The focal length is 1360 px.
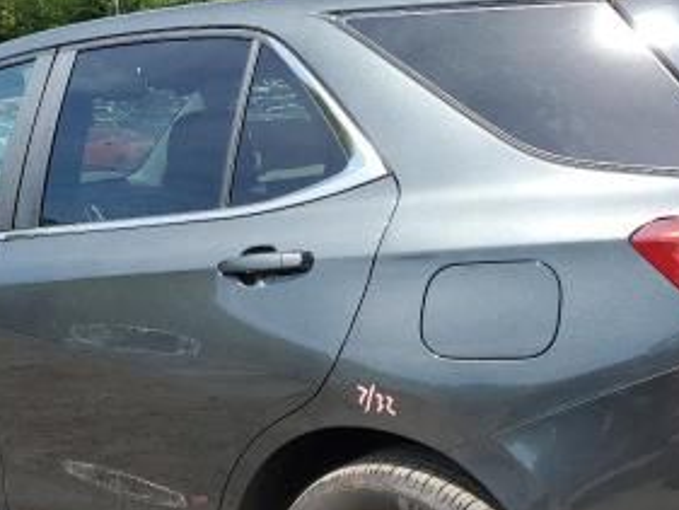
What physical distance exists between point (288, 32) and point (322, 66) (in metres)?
0.17

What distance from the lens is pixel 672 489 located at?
2448 mm

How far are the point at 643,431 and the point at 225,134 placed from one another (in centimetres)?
134

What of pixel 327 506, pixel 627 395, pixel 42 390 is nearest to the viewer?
pixel 627 395

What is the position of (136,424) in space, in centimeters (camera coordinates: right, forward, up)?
(-49, 329, -41)

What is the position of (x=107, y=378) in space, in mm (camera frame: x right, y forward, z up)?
(-567, 3323, -302)

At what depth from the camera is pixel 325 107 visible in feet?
10.2

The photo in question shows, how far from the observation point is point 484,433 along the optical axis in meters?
2.62

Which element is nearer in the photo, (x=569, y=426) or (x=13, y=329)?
(x=569, y=426)

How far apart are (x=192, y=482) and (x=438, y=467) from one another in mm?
697

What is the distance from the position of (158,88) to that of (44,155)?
40 cm

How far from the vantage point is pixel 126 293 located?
3289mm

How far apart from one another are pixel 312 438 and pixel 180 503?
1.45 feet

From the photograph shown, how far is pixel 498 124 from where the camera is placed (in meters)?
2.82

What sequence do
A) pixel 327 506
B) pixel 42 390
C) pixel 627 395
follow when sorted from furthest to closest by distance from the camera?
pixel 42 390, pixel 327 506, pixel 627 395

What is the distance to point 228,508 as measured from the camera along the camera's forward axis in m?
3.13

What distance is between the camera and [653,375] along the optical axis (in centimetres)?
245

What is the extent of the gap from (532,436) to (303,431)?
59 centimetres

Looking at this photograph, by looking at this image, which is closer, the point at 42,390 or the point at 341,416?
the point at 341,416

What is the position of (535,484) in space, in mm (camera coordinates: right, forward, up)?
(376, 2576, -440)

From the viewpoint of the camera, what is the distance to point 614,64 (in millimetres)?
2719

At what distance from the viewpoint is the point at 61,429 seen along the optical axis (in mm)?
3463
